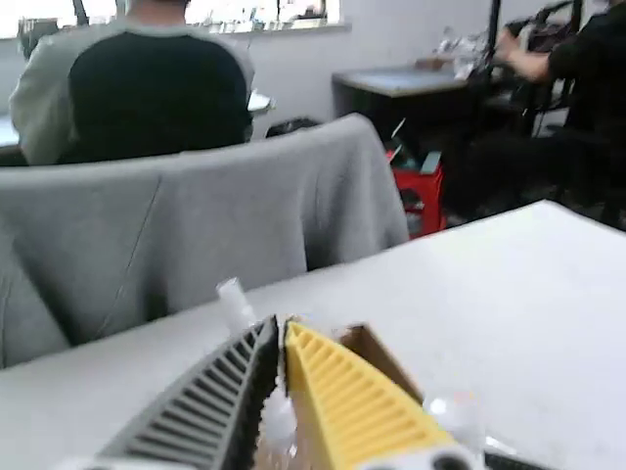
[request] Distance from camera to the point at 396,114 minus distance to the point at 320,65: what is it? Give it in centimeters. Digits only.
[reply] -42.8
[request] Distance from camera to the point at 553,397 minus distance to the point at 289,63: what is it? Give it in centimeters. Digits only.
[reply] -220.6
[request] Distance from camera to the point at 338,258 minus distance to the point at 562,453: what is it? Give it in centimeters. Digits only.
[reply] 30.2
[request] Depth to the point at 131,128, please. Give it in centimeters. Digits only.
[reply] 75.9
